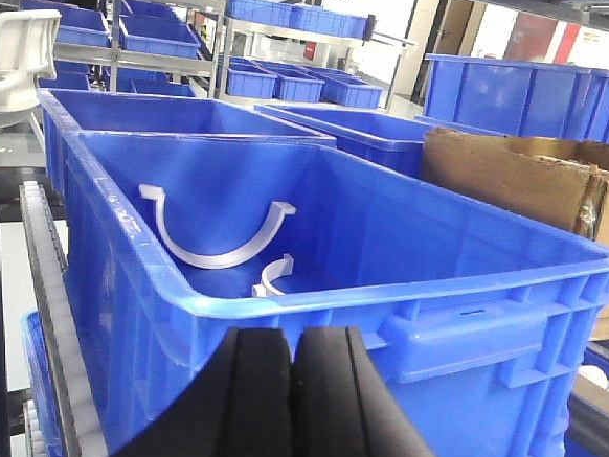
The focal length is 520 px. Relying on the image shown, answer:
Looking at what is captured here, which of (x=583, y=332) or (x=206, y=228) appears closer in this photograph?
(x=583, y=332)

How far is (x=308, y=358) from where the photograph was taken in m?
0.10

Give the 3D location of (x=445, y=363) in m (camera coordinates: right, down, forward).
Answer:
(0.072, 0.069, 0.272)

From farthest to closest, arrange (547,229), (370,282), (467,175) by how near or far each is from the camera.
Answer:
(467,175)
(370,282)
(547,229)

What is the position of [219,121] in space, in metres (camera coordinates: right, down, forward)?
(-0.173, -0.218, 1.043)

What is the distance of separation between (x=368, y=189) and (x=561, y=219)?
206mm

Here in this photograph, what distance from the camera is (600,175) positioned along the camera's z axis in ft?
1.76

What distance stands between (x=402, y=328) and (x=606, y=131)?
100.7 cm

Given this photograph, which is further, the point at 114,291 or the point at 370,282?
the point at 370,282

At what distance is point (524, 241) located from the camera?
1.409 ft

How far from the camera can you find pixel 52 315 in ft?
1.73

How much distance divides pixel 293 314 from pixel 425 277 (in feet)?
1.06

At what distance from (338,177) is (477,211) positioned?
0.707 feet

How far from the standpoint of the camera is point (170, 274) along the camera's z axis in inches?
9.14

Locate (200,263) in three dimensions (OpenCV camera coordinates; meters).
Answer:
(-0.129, 0.043, 0.636)

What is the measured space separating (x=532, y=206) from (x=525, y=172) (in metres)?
0.04

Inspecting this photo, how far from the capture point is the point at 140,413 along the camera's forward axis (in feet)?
0.94

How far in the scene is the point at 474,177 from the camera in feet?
2.30

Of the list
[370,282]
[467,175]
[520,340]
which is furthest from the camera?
[467,175]

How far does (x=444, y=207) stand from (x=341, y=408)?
434mm

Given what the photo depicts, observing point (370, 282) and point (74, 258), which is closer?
point (74, 258)

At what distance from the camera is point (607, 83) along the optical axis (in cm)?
100.6

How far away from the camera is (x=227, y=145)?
0.63 metres
